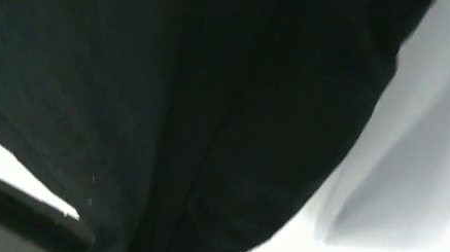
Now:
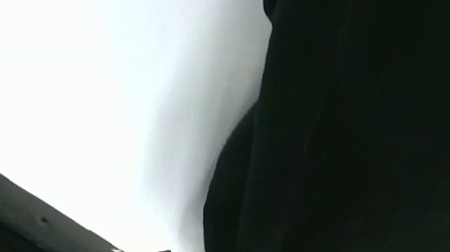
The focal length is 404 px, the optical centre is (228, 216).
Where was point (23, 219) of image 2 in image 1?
[13, 194]
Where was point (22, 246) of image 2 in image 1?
[19, 214]
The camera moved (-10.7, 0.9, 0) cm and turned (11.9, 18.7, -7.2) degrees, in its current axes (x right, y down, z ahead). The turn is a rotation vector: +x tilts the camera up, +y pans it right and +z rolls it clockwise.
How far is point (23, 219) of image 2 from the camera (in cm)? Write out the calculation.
Match in image 1: (13, 194)
Lens distortion: small
Without the rotation = (13, 194) rotated by (-11.9, -18.7, 7.2) degrees = (-202, 240)
Disparity in x = -202 - 23 = -225 px
Pixels from centre = -202 - 228 = -430 px
Depth = (focal length × move right - pixels from centre × move ahead) / disparity = (404 × (-10.7) - (-430) × 0) / (-225) = (-4322.8 - 0) / (-225) = -4322.8 / (-225) = 19.2 cm
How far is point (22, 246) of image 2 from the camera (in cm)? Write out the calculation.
Match in image 1: (19, 214)
Lens distortion: small
Without the rotation = (19, 214) rotated by (-11.9, -18.7, 7.2) degrees = (-200, 267)
Disparity in x = -200 - 22 = -222 px
Pixels from centre = -200 - 228 = -428 px
Depth = (focal length × move right - pixels from centre × move ahead) / disparity = (404 × (-10.7) - (-428) × 0) / (-222) = (-4322.8 - 0) / (-222) = -4322.8 / (-222) = 19.5 cm
